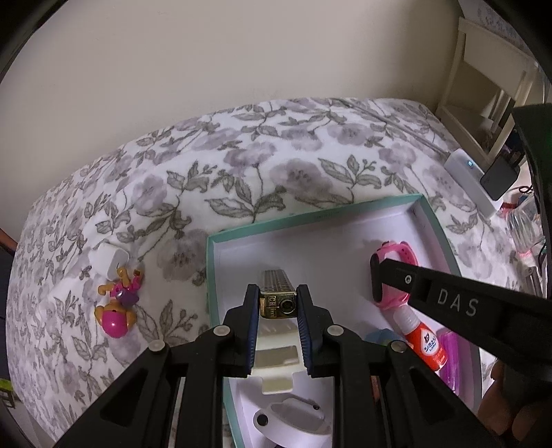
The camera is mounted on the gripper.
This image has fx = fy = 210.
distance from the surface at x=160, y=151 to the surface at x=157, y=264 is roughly 22 centimetres
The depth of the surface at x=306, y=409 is 13 centimetres.
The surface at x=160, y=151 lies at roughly 31 centimetres from the camera.
